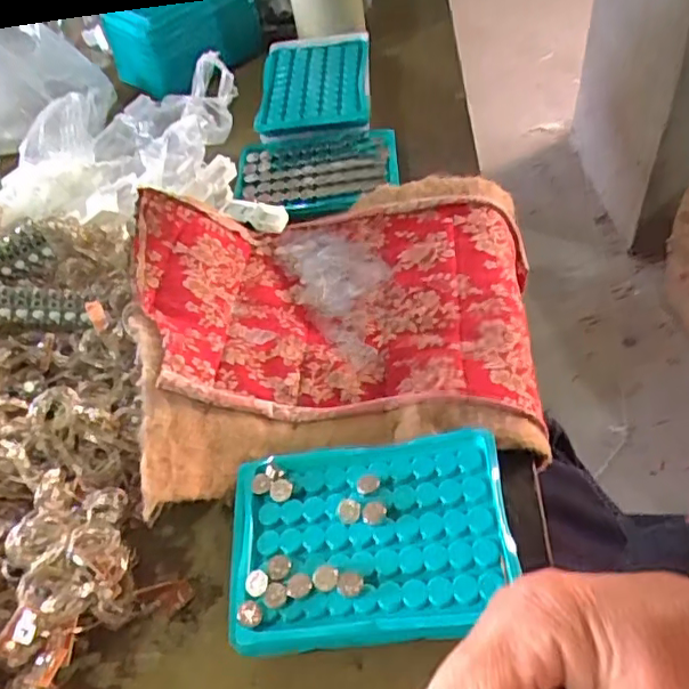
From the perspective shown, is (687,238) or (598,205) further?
(598,205)

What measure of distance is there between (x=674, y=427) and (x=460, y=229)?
0.826m

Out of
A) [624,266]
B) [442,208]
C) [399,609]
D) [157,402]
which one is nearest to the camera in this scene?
[399,609]

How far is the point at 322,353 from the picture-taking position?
1.371 feet

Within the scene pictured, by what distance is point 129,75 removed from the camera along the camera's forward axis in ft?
2.392

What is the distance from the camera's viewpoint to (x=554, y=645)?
0.214 meters

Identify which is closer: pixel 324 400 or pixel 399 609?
pixel 399 609

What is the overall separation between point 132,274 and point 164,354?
9.0cm

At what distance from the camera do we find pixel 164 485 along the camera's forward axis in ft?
1.134

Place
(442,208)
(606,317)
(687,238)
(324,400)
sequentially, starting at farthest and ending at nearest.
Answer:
1. (606,317)
2. (687,238)
3. (442,208)
4. (324,400)

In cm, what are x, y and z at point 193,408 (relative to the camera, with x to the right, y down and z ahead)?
(-8.3, 3.5, 36.6)

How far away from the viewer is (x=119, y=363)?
1.362 feet

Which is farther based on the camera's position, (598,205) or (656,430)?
(598,205)

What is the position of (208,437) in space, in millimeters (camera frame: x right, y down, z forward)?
(-75, 51, 367)

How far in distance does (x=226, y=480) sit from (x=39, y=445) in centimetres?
10.6

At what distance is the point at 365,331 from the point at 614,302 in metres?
0.997

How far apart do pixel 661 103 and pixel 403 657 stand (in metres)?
1.035

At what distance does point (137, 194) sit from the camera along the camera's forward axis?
470 mm

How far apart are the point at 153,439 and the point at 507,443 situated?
189 millimetres

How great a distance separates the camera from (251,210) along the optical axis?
0.512m

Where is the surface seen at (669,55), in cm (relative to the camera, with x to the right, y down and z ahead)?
(48.1, -42.8, 98.8)

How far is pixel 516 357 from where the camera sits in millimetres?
396

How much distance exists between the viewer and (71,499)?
0.336 meters
